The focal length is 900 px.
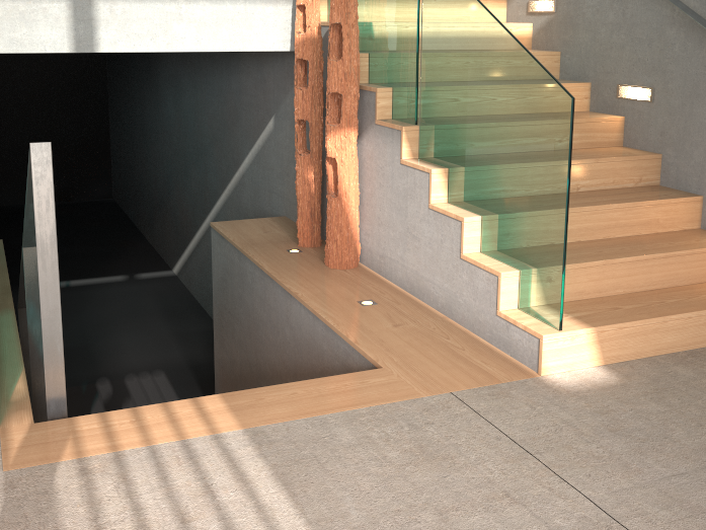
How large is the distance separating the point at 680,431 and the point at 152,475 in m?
1.80

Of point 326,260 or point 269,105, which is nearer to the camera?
point 326,260

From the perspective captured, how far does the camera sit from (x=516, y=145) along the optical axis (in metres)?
3.78

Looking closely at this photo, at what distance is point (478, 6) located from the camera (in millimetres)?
3928

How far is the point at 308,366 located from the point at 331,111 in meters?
1.42

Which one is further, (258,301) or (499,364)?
(258,301)

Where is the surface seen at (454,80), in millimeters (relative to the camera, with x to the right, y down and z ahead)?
(482, -875, 4199)

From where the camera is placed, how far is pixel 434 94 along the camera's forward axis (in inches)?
173

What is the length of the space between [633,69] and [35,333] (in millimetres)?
3479

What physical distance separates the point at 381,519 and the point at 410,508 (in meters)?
0.11

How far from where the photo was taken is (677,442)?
3.09m

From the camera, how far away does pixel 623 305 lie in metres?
3.97

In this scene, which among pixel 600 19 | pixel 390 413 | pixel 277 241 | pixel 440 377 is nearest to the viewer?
pixel 390 413

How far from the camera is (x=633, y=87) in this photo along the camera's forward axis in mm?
4970

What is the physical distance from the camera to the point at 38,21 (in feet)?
16.1

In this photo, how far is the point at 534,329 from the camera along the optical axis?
3652 mm

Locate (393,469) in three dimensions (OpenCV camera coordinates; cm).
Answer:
(13, 65, 290)

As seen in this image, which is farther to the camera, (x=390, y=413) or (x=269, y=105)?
(x=269, y=105)

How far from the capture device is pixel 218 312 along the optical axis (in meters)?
6.29

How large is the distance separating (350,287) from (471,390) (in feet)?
4.67

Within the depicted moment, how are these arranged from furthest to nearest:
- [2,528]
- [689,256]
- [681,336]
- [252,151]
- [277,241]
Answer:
[252,151] → [277,241] → [689,256] → [681,336] → [2,528]

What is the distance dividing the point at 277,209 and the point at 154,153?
4.79 metres

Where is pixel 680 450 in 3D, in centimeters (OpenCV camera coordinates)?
(109, 61, 303)
